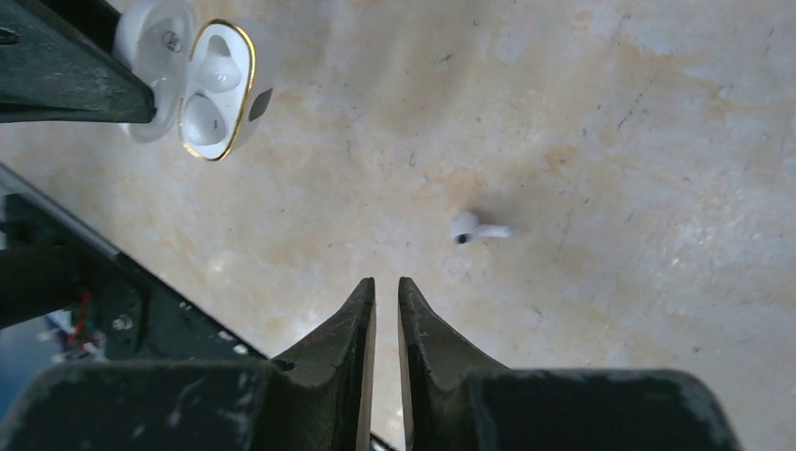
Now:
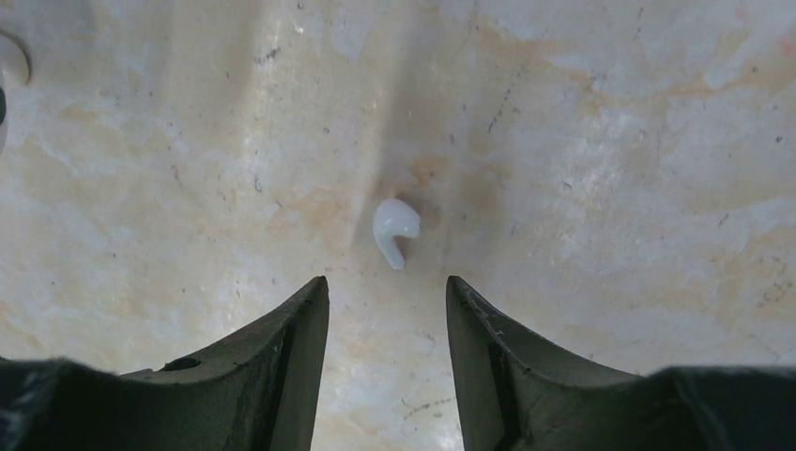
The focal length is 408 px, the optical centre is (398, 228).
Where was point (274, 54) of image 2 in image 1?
[447, 59]
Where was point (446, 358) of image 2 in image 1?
[550, 334]
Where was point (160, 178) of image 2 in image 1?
[336, 150]
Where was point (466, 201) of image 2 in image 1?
[589, 187]
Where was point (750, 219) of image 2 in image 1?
out of view
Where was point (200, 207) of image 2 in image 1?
[361, 175]
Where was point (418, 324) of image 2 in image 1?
[528, 297]
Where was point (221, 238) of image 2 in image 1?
[373, 203]
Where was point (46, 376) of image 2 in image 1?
on the gripper
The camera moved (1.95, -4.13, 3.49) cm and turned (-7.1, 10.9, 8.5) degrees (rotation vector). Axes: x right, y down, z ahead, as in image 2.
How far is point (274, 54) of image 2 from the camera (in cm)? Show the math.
Same point in image 1: (447, 59)
Lens distortion: small
Corrected for the turn = (447, 59) rotated by (7.1, -10.9, -8.5) degrees = (339, -4)
Parallax in x = 339 - 274 = 65 px
Pixels from centre = 339 - 398 = -59 px
Depth = (focal length * move right - pixels from centre * move ahead) / parallax = (408 * 1.95 - (-59) * 3.49) / 65 = (795.6 - (-205.91)) / 65 = 1001.51 / 65 = 15.4 cm
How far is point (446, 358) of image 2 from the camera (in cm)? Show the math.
Same point in image 1: (550, 334)
Lens distortion: small
Corrected for the turn = (550, 334) rotated by (7.1, -10.9, -8.5) degrees = (474, 261)
Parallax in y = 261 - 358 = -97 px
Pixels from centre = 261 - 228 = 33 px
Depth = (focal length * move down - pixels from centre * move ahead) / parallax = (408 * (-4.13) - 33 * 3.49) / (-97) = (-1685.04 - 115.17) / (-97) = -1800.21 / (-97) = 18.6 cm
